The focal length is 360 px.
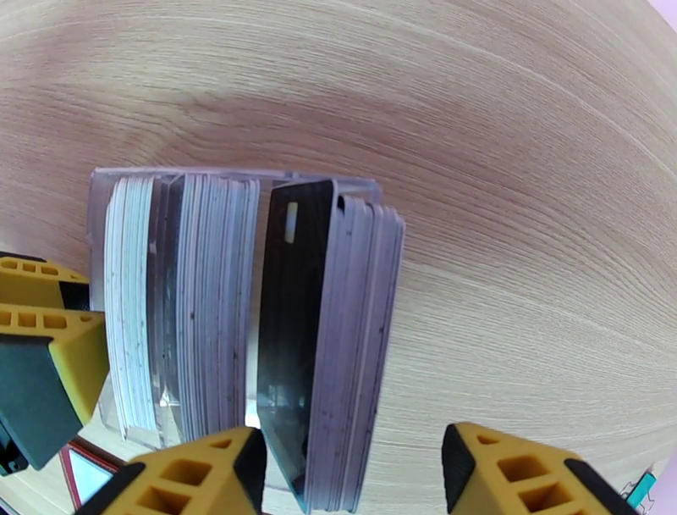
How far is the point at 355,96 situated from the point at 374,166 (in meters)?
0.03

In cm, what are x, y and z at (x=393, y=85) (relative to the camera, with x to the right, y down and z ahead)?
(2.0, -8.3, 14.7)

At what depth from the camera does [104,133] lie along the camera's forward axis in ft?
0.44

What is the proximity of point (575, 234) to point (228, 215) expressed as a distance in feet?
0.57

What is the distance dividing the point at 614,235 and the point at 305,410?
0.20 m

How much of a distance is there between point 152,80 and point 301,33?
0.08m

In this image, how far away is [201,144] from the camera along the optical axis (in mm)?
141

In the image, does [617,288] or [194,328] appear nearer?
[194,328]

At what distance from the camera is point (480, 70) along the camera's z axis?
0.15m

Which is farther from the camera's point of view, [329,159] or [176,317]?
[329,159]

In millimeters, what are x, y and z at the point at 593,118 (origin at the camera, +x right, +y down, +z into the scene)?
(146, -89, 159)

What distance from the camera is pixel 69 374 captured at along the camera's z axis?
0.08 m

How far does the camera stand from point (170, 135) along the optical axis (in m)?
0.14

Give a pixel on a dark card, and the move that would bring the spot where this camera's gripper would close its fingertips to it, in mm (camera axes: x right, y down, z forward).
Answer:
(288, 339), offset (-19, -29, 5)

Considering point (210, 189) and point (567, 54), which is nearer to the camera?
point (210, 189)

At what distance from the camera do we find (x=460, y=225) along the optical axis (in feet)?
0.52

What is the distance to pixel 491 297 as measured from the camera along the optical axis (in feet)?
0.54

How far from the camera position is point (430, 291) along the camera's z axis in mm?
161
